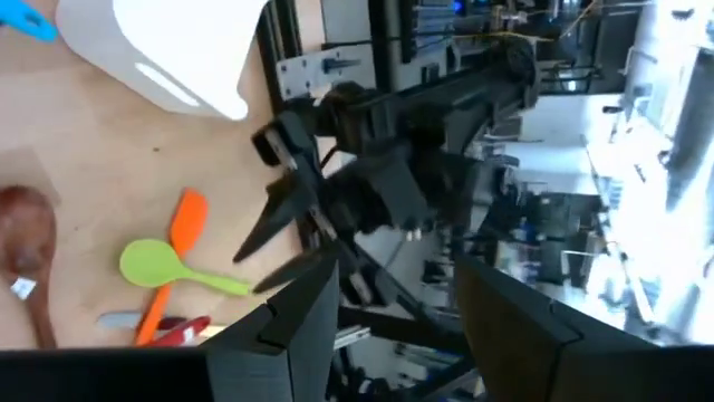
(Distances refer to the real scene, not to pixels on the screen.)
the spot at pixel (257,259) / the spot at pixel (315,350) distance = 17.2 in
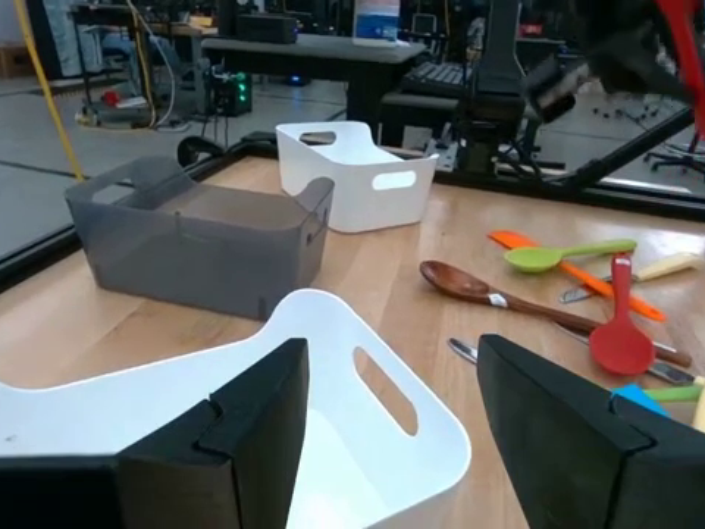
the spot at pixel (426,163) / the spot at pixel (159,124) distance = 157.5 in
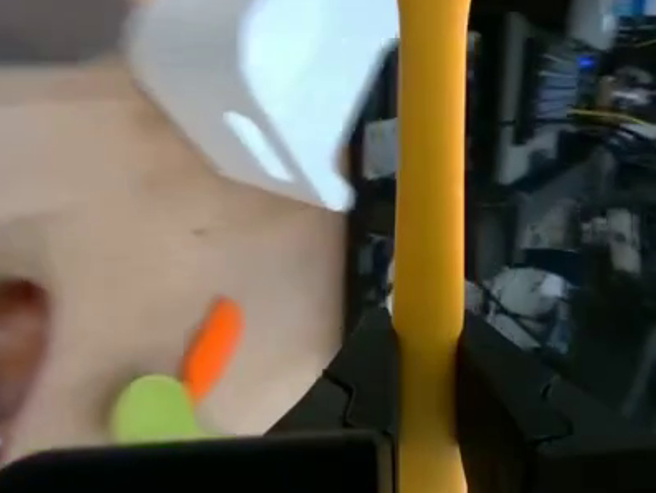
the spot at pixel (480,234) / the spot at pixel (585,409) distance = 15.4 in
